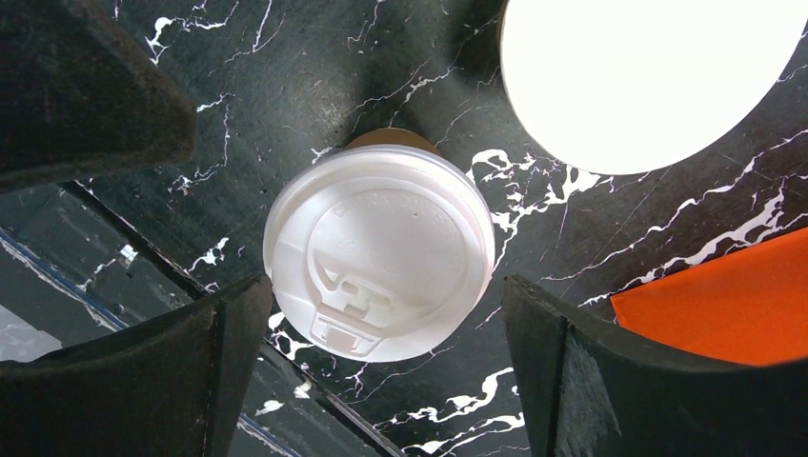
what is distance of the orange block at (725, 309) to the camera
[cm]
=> 22.8
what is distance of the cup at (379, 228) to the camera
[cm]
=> 14.6
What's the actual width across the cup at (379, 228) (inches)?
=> 3.4
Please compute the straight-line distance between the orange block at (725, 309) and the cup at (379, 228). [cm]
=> 21.0
